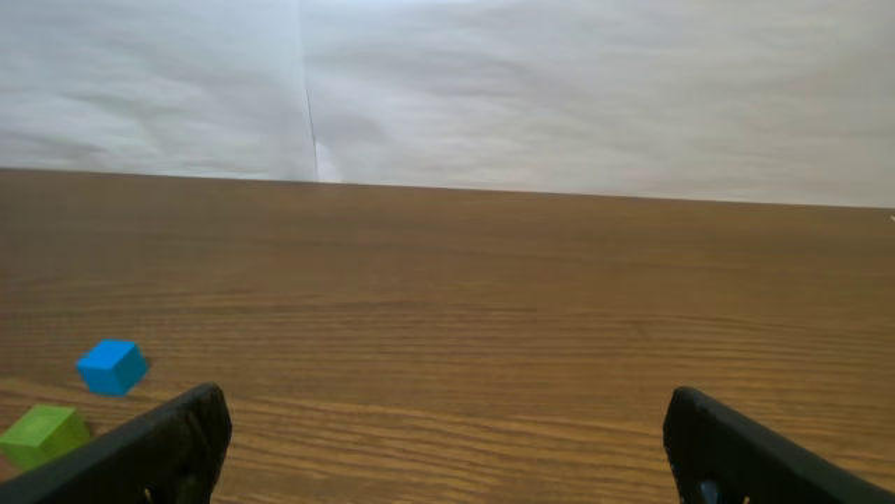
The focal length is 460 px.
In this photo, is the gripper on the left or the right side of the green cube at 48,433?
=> Right.
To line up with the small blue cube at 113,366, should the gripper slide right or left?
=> Left.
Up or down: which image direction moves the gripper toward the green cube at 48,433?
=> Down.
